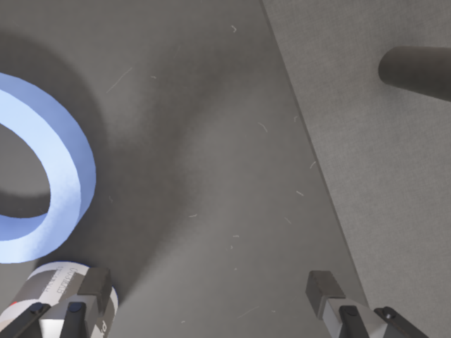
pixel x=270, y=123 distance to camera = 167 mm
left or right from the fingertips to pixel x=270, y=123 = right
